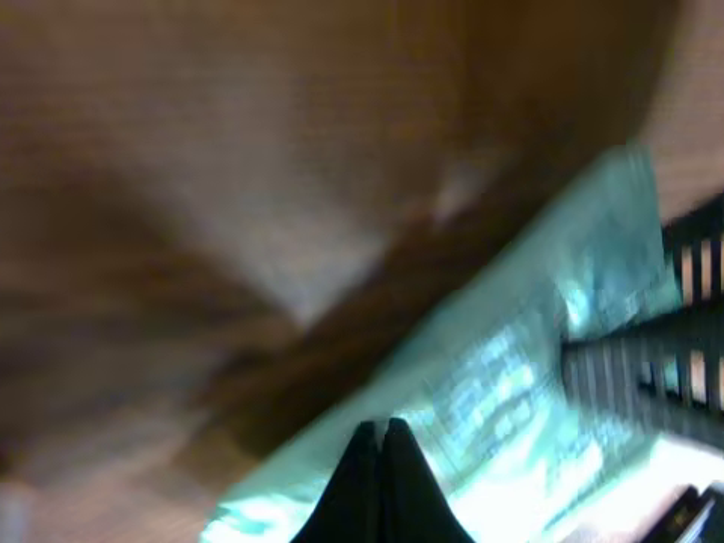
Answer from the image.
(1) How far does the camera sit from the packet located at (521, 376)?
A) 5.5 centimeters B) 3.8 centimeters C) 11.9 centimeters D) 8.1 centimeters
Solution: C
(2) how far away is point (599, 355) from the camera in this shot
A) 24.4 centimeters B) 16.4 centimeters C) 11.0 centimeters D) 7.4 centimeters
Solution: C
(3) Work out how far point (697, 242) is from the camera's viewpoint.
A) 7.3 centimeters B) 12.9 centimeters
Solution: B
(4) What's the distance from my viewpoint to point (269, 325)?
A) 16.0 centimeters B) 27.2 centimeters C) 9.4 centimeters
Solution: C
(5) Point (77, 74) is how far from the camera?
A) 1.8 centimeters B) 6.4 centimeters C) 3.4 centimeters
Solution: B
(6) Out of point (581, 454) and point (165, 58), which one is the farther away?
A) point (165, 58) B) point (581, 454)
Solution: B
(7) What's the depth to point (379, 353)?
A) 28.1 centimeters B) 17.9 centimeters C) 7.3 centimeters D) 11.4 centimeters
Solution: D
(8) Could you work out the distance between point (77, 74) and point (581, 454)?
A) 26.2 centimeters B) 14.3 centimeters C) 7.8 centimeters
Solution: B
